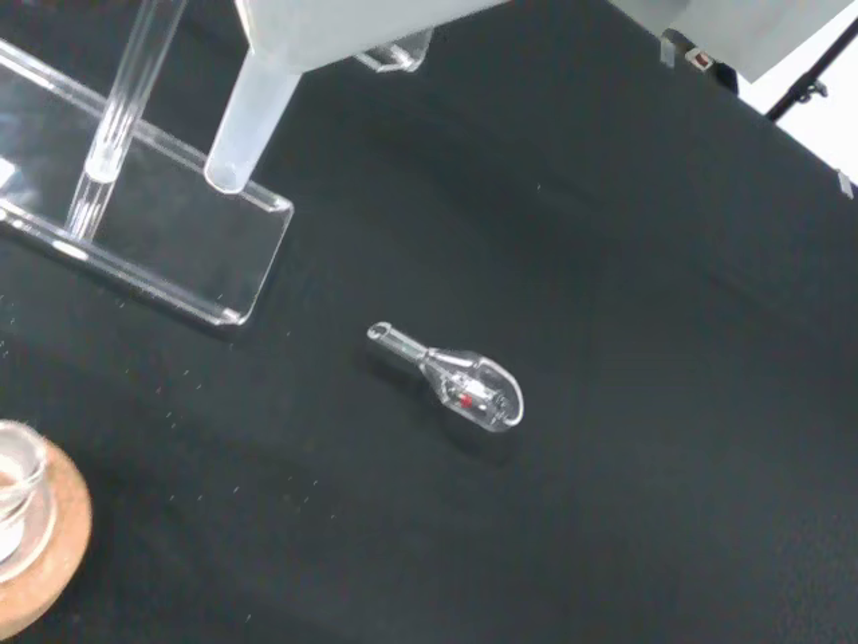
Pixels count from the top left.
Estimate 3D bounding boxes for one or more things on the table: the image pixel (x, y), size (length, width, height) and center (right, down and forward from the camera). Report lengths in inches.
- clear glass scoop: [472, 385]; [4.1, 1.1, 0.9]; [0.5, 1.3, 19.1] in

